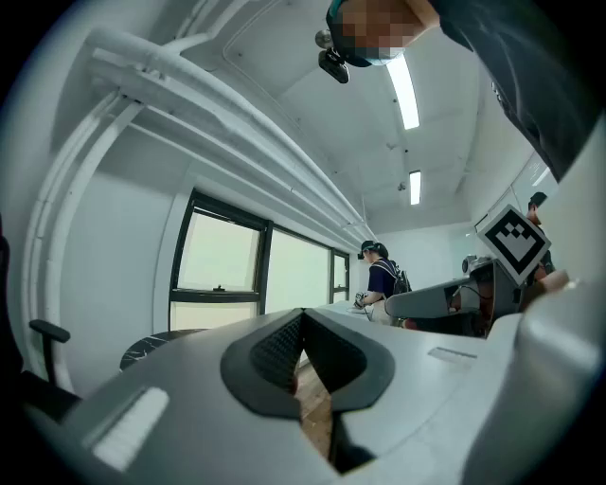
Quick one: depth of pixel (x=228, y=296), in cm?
approx. 122.9 centimeters
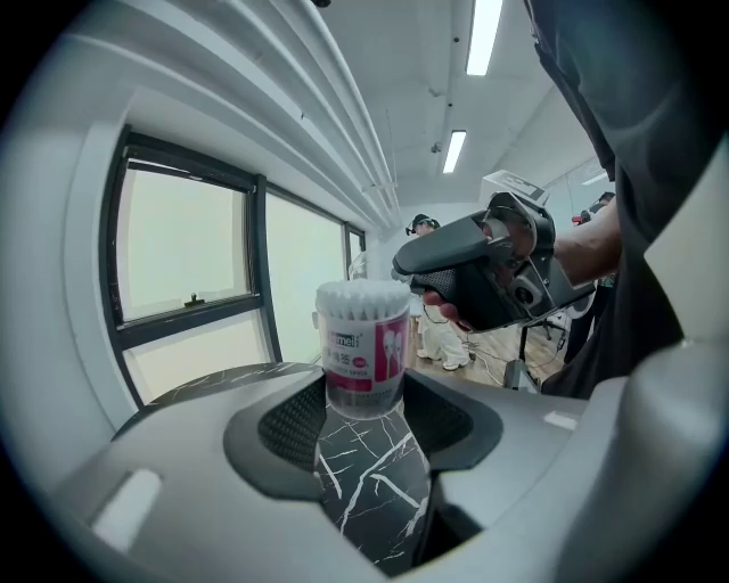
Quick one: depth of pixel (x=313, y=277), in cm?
approx. 188.5 centimeters
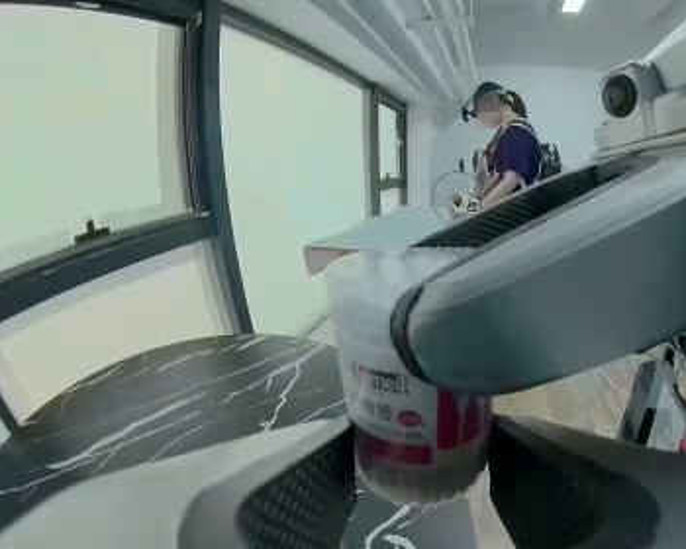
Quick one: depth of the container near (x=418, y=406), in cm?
approx. 6.9 centimeters
